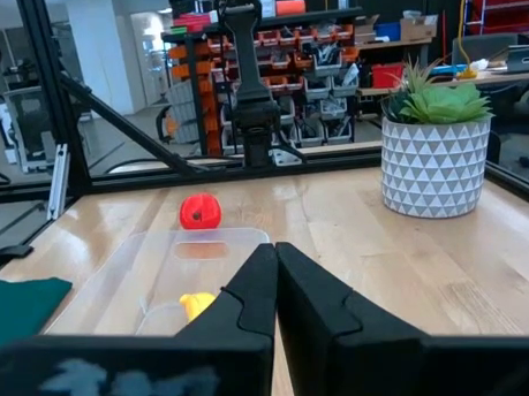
The camera depth at the tupperware is 45.9 cm.
A grasp on the red fruit requires a jaw opening of about 5.6 cm.
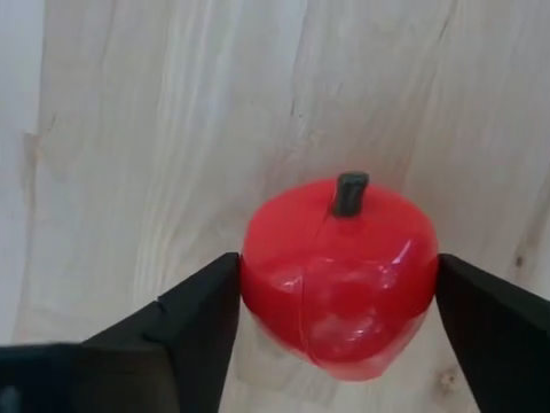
The camera depth at the red round fruit is 8.6 cm.
A grasp on the red round fruit requires a jaw opening of about 5.2 cm.
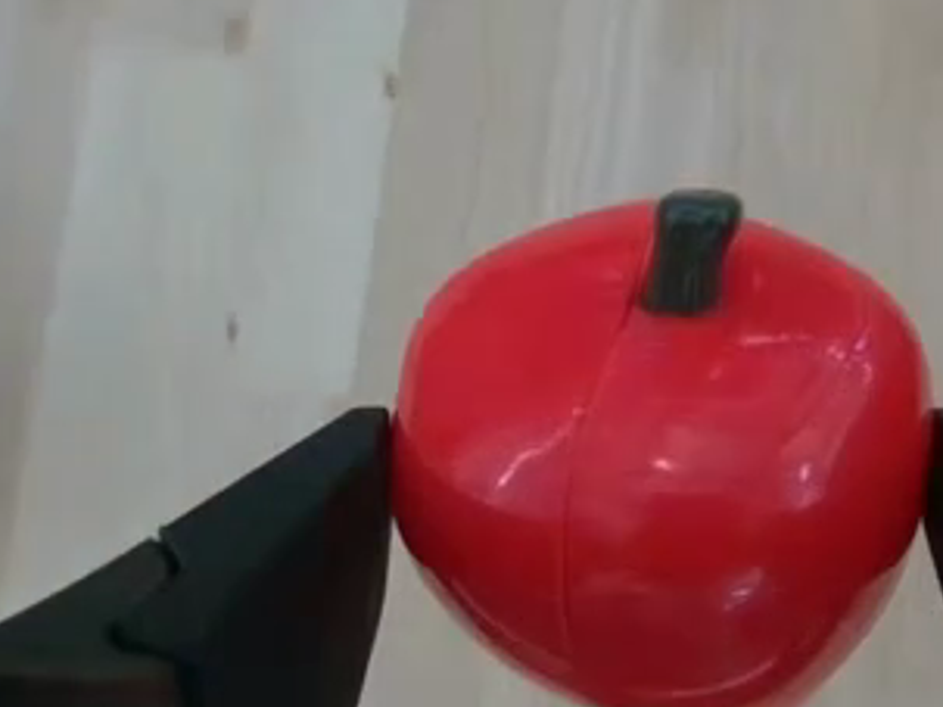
The camera depth at the red round fruit is 8.6 cm.
